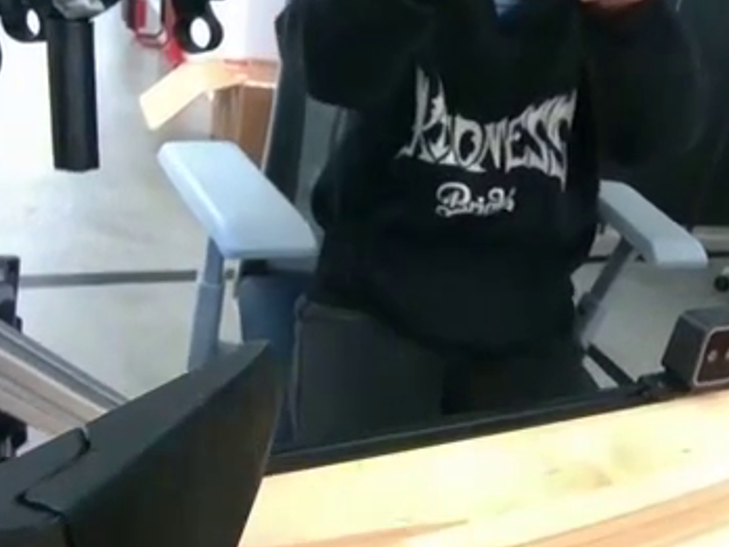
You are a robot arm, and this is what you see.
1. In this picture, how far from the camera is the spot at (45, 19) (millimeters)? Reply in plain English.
Its depth is about 497 mm.
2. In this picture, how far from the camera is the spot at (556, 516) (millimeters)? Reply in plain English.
Its depth is about 354 mm.
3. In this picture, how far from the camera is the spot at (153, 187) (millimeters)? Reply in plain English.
Its depth is about 2831 mm.
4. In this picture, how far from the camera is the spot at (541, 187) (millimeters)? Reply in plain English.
Its depth is about 629 mm.
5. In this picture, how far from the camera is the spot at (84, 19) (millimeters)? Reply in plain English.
Its depth is about 505 mm.
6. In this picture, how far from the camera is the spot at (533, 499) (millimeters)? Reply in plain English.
Its depth is about 364 mm.
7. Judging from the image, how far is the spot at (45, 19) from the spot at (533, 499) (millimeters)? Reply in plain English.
It comes to 447 mm.
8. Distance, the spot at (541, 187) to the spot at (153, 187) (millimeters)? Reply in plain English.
Approximately 2424 mm.
